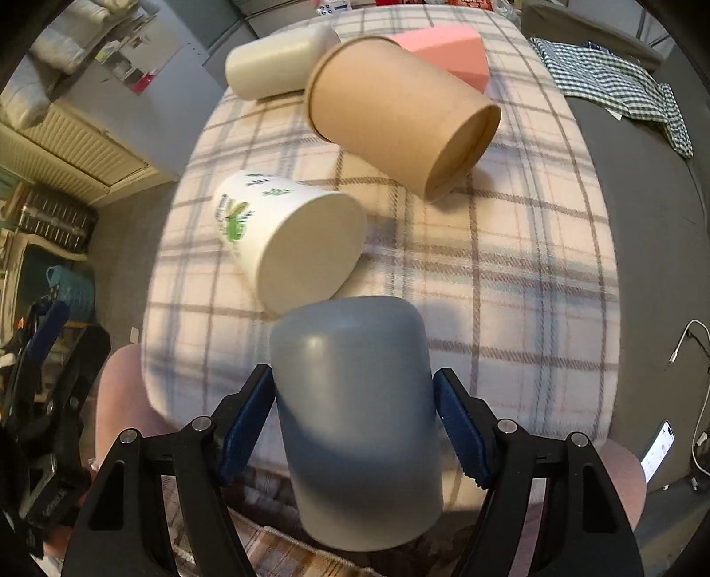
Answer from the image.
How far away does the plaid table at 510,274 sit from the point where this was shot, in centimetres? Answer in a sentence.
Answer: The plaid table at 510,274 has a depth from the camera of 14.4 cm.
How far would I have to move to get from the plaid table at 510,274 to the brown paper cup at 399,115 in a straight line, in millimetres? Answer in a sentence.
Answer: The direct distance between the plaid table at 510,274 and the brown paper cup at 399,115 works out to 109 mm.
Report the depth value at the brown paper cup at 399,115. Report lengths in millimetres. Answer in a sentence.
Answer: From where the picture was taken, the brown paper cup at 399,115 is about 106 mm away.
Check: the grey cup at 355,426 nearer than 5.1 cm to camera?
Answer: no
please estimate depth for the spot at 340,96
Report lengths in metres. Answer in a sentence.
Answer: The estimated depth of the spot at 340,96 from the camera is 0.117 m.
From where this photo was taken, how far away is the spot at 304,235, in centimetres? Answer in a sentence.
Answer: Looking through the camera, the spot at 304,235 is about 11.9 cm away.
